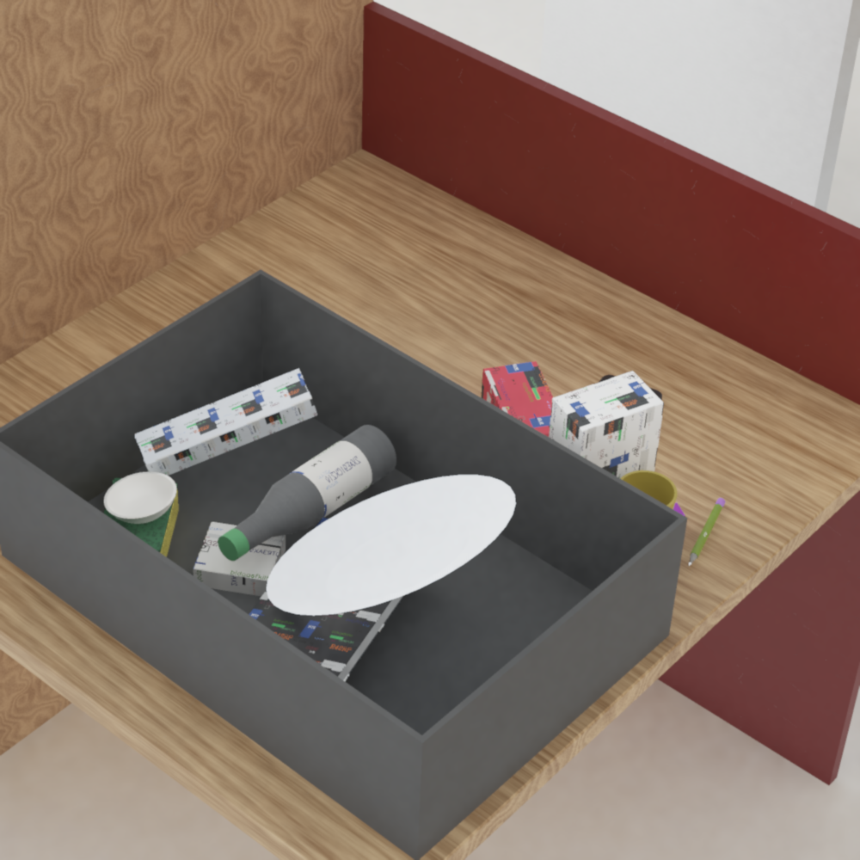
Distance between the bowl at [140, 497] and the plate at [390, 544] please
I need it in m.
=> 0.33 m.
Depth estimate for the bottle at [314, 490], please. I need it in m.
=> 2.22 m.
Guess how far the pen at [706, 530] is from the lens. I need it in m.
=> 2.30 m.
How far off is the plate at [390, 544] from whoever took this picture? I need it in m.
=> 2.07 m.
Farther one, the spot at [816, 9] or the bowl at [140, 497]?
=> The spot at [816, 9].
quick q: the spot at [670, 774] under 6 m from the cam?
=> Yes.
